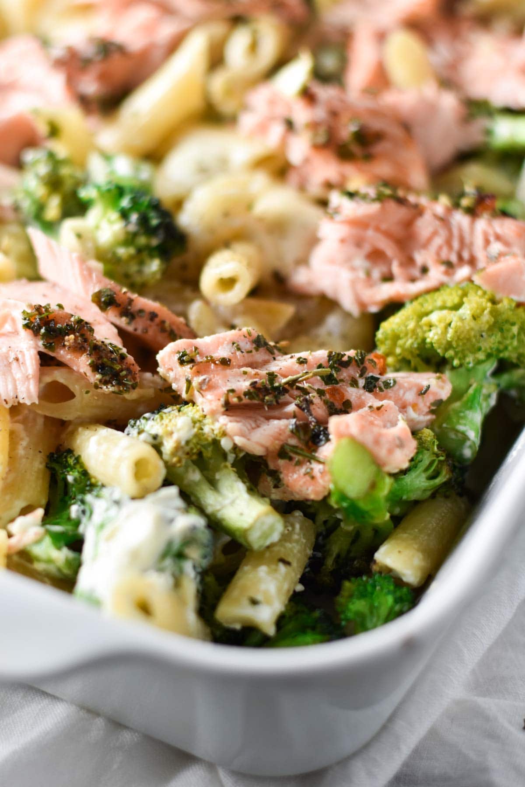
the cooked salmon piece @ <301, 404> width, estimated (metres) = 0.03
the cooked salmon piece @ <301, 404> distance to camera (metres) = 0.27
the cooked salmon piece @ <301, 404> length (metres) = 0.06
camera-to-penne pasta @ <93, 401> distance (metres) = 0.29
